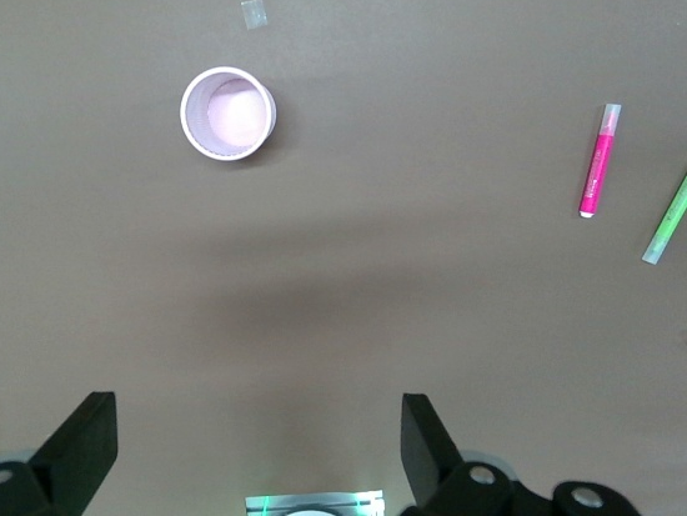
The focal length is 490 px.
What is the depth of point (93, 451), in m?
0.13
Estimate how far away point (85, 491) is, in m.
0.13
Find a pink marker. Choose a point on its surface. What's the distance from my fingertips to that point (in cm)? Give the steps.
Where the fingertips would meet: at (260, 404), depth ≈ 16.4 cm
Pink marker: at (605, 140), depth ≈ 54.5 cm
Forward = object depth − fingertip depth = 54.5 − 16.4 = 38.1 cm
Right of the fingertips ≈ 36.7 cm
Down from the fingertips ≈ -15.4 cm
Total distance = √(forward² + right² + down²) = √(38.1² + 36.7² + (-15.4)²) = 55.1 cm
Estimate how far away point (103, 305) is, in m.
0.63
